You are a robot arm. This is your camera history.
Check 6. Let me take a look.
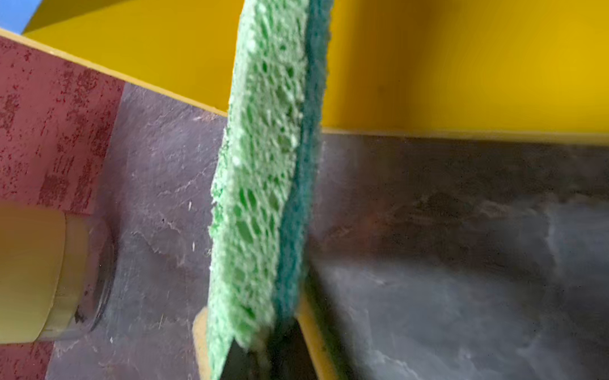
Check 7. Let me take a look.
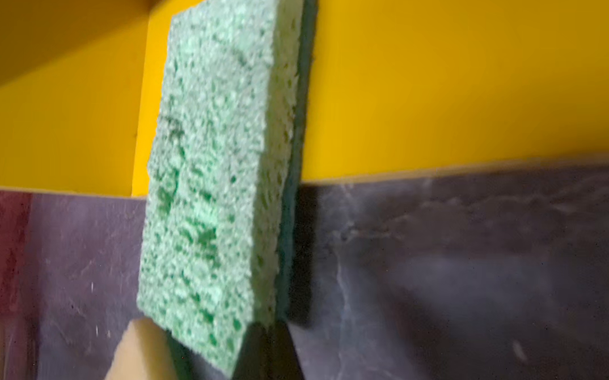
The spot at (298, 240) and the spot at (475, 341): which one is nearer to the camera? spot at (475, 341)
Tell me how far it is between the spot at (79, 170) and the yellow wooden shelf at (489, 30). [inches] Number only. 7.6
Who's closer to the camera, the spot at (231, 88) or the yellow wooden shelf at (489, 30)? yellow wooden shelf at (489, 30)
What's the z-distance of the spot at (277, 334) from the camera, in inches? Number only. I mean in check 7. 3.6
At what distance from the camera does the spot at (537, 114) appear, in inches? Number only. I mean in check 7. 3.2
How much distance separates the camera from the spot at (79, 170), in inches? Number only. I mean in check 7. 7.5
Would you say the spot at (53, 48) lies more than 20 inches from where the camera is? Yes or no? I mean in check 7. No
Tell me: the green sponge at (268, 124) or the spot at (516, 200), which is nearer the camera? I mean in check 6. green sponge at (268, 124)
